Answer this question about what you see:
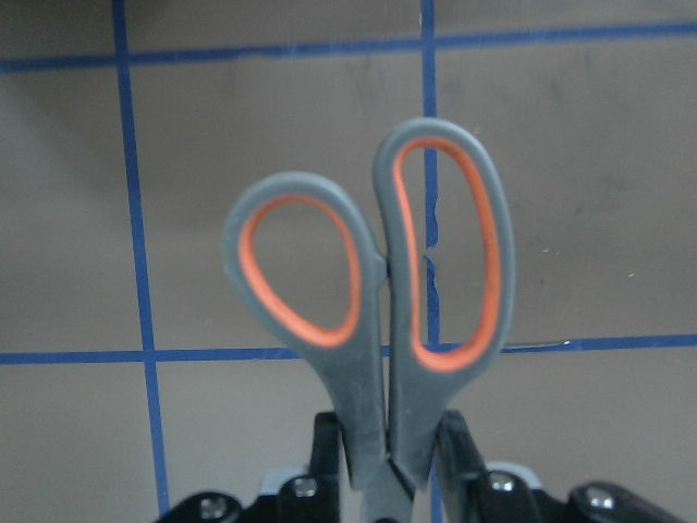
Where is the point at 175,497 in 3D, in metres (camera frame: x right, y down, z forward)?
(-0.151, 0.203, 0.439)

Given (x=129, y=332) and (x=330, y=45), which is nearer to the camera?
(x=330, y=45)

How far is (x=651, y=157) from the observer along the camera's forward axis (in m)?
0.39

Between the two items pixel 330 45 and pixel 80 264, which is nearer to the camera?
pixel 330 45

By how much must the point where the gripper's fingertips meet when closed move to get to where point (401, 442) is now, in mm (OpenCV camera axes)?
(3, -5, -12)

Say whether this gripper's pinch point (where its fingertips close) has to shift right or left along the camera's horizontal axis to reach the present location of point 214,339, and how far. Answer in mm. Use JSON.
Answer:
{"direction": "left", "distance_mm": 125}

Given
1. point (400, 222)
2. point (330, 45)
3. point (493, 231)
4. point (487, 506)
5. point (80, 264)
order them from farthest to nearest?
point (80, 264) → point (330, 45) → point (493, 231) → point (400, 222) → point (487, 506)

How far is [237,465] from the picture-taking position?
17.00 inches

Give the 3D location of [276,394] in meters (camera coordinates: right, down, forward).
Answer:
(-0.062, 0.110, 0.423)

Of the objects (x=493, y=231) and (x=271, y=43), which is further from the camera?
(x=271, y=43)

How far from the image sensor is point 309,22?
387 millimetres

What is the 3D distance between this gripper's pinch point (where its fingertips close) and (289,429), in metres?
0.29

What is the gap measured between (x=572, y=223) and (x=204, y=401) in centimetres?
33.4

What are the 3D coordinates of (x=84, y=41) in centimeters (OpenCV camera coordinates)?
(-20.7, -17.3, 39.3)

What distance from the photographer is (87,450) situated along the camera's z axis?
43.6cm

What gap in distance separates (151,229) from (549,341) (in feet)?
1.10

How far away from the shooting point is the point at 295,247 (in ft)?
1.34

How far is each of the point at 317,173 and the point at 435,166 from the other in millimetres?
93

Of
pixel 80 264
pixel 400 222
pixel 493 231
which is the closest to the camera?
pixel 400 222

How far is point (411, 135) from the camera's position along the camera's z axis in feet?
0.48

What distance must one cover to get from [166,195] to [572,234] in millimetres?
325

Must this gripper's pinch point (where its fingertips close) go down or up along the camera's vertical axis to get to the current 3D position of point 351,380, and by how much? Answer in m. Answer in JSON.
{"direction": "up", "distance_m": 0.024}

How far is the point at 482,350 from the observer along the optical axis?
19.5cm

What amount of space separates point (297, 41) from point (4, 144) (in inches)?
9.84

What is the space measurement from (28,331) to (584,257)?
46.1 cm

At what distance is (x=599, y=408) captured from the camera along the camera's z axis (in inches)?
16.36

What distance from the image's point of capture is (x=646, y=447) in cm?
41.8
